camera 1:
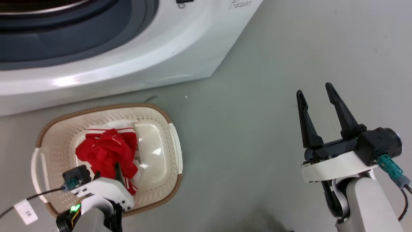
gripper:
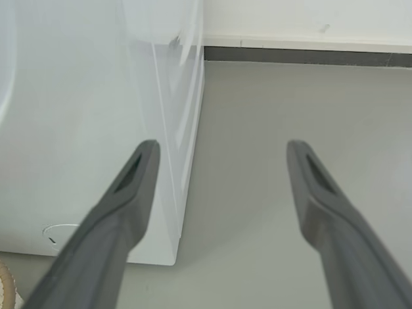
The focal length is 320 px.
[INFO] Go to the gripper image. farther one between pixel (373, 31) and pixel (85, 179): pixel (373, 31)
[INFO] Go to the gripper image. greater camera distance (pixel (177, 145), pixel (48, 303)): pixel (177, 145)
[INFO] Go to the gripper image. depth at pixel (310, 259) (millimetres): 515
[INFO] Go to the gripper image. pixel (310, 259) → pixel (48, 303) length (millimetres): 511
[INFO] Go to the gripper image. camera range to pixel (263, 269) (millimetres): 509
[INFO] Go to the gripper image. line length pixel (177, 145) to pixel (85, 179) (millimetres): 137
